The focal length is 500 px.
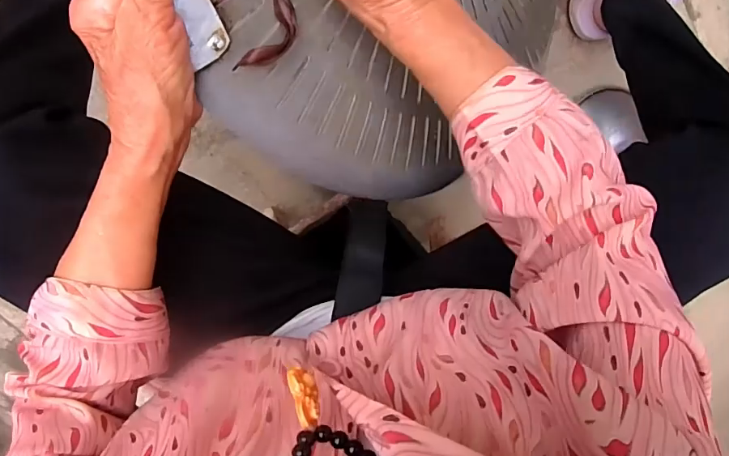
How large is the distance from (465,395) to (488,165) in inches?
4.79

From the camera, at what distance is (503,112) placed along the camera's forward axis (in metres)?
0.25

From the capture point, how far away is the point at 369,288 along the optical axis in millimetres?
357

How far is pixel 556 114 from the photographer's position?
9.85 inches

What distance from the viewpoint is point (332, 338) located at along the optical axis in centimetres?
27.5

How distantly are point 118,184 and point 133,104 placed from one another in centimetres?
4.3

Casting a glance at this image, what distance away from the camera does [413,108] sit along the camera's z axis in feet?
1.15

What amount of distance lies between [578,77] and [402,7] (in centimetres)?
51.7

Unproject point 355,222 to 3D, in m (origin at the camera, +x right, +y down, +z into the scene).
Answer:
(-0.007, -0.004, 0.403)

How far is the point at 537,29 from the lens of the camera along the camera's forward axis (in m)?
0.47

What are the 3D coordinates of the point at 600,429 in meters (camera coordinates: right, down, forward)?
(0.094, 0.077, 0.167)

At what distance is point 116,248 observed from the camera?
0.23m

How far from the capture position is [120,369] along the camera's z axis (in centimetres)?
24.6

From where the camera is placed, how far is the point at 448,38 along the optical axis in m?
0.24

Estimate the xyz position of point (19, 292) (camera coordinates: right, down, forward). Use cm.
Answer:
(-20.1, 4.1, 24.2)
